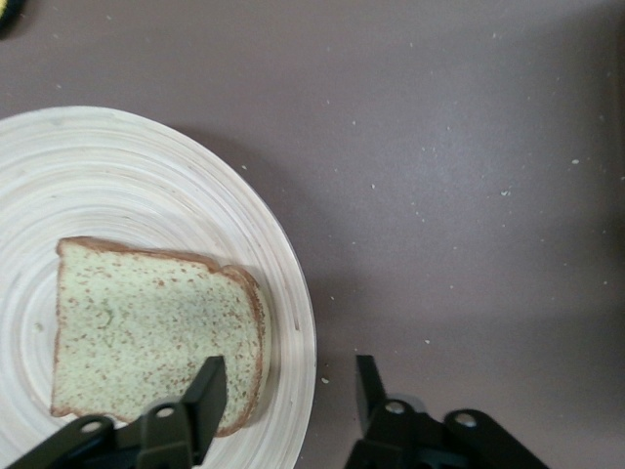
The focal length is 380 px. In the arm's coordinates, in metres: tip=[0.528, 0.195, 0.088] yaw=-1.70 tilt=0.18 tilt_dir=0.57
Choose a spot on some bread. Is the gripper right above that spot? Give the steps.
Bread: pixel (146, 322)
Spot straight below the gripper: (304, 344)
Offset right in the picture ≈ -0.095 m
Offset up in the picture ≈ 0.011 m
Picture right, in the arm's axes = (cos(yaw), sin(yaw)) = (cos(-1.70), sin(-1.70)) = (-0.129, -0.992)
Picture up, in the arm's axes = (-sin(yaw), cos(yaw)) = (0.992, -0.129)
Move = offset right × picture right + offset up × picture up = -0.095 × (-0.129, -0.992) + 0.011 × (0.992, -0.129) = (0.023, 0.093) m
Goal = tip + move = (0.528, 0.195) + (0.023, 0.093) = (0.551, 0.288) m
Distance to move = √(0.023² + 0.093²) = 0.096 m
Lined up (within 0.02 m)? 0.096 ≥ 0.02, so no
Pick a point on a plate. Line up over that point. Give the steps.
Plate: pixel (146, 195)
Spot straight below the gripper: (304, 344)
Offset right in the picture ≈ -0.101 m
Offset up in the picture ≈ 0.089 m
Picture right, in the arm's axes = (cos(yaw), sin(yaw)) = (cos(-1.70), sin(-1.70)) = (-0.129, -0.992)
Picture up, in the arm's axes = (-sin(yaw), cos(yaw)) = (0.992, -0.129)
Move = offset right × picture right + offset up × picture up = -0.101 × (-0.129, -0.992) + 0.089 × (0.992, -0.129) = (0.101, 0.089) m
Goal = tip + move = (0.528, 0.195) + (0.101, 0.089) = (0.629, 0.284) m
Distance to move = √(0.101² + 0.089²) = 0.135 m
Lined up already (within 0.02 m)? 0.135 ≥ 0.02, so no
